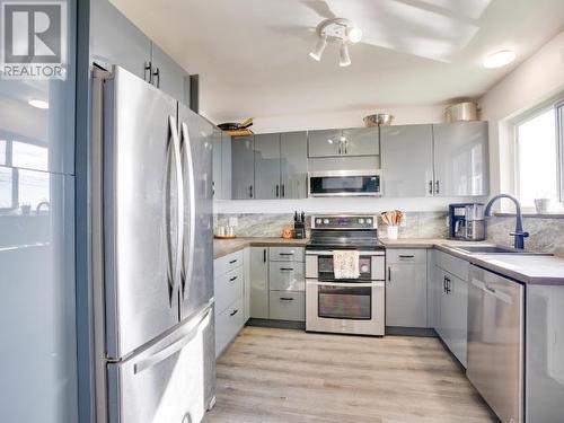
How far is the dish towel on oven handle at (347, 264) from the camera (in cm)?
280.7
